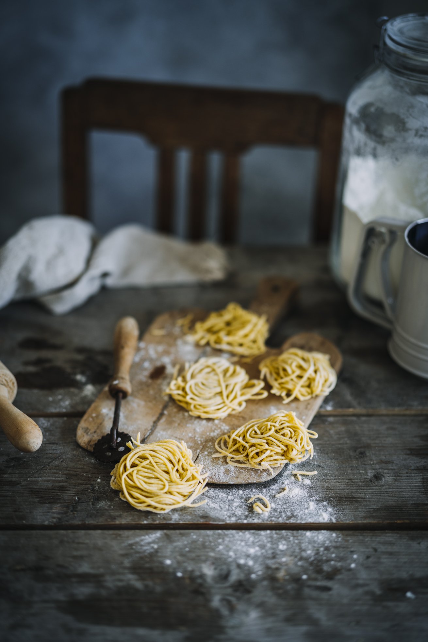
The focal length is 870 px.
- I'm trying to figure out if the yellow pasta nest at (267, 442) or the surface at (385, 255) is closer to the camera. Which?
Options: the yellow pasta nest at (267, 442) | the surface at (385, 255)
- the yellow pasta nest at (267, 442)
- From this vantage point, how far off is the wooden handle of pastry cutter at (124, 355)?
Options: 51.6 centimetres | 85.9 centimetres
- 85.9 centimetres
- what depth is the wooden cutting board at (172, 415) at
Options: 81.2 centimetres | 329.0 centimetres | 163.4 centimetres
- 81.2 centimetres
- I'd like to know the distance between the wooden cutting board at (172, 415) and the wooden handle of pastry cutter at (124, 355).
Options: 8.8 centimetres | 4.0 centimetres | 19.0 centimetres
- 8.8 centimetres
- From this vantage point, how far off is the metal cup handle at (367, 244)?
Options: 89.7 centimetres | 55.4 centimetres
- 89.7 centimetres
